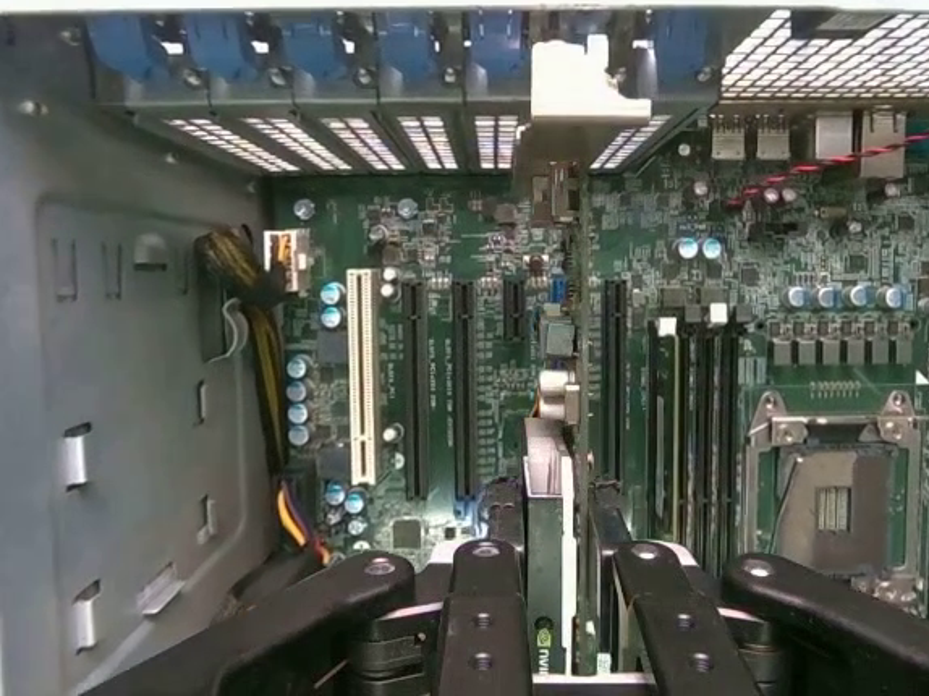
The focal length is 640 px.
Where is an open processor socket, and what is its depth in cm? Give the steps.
Pixel: (831, 502)
Edges: (743, 498), (920, 498)
Span in pixels = 920 - 743 = 177 px
True span ≈ 7.8 cm
Distance from the camera = focal length · true span / span in pixels = 640 · 7.8 / 177 = 28.2 cm
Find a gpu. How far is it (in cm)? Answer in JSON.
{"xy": [551, 509], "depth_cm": 13.8}
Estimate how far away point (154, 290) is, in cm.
18.0
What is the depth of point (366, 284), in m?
0.250
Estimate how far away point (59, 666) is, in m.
0.139
